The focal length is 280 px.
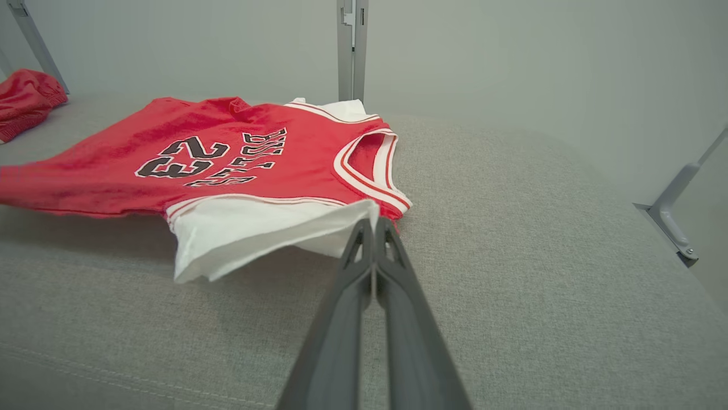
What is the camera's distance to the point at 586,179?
37.7 centimetres

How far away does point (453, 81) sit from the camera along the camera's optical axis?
2.336ft

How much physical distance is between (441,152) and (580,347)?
0.264 m

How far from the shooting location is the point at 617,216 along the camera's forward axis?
32.1 centimetres

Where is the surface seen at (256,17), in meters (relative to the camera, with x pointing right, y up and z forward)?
(-0.263, 0.457, 0.681)

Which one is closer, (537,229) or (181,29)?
(537,229)

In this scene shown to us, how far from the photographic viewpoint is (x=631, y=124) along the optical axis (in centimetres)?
72.0

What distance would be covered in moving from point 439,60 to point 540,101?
283mm

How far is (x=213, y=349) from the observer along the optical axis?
0.184 m

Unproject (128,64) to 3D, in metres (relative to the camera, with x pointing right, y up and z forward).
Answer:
(-0.679, 0.404, 0.787)

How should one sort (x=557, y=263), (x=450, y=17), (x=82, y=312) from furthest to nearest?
1. (x=450, y=17)
2. (x=557, y=263)
3. (x=82, y=312)

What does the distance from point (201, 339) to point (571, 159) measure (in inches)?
19.95

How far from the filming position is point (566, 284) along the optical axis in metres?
0.242

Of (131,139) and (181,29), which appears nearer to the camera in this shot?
(131,139)

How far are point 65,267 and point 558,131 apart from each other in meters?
0.985

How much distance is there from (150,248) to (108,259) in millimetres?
34

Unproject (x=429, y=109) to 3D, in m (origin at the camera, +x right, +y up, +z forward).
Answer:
(0.182, 0.256, 0.767)

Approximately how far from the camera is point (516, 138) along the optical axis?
45.3 centimetres

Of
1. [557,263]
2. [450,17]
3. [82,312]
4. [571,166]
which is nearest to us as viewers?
[82,312]

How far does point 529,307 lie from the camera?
8.83 inches

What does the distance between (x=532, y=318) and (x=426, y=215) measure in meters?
0.125

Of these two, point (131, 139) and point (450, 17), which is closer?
point (131, 139)

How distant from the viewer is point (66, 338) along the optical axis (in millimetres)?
181
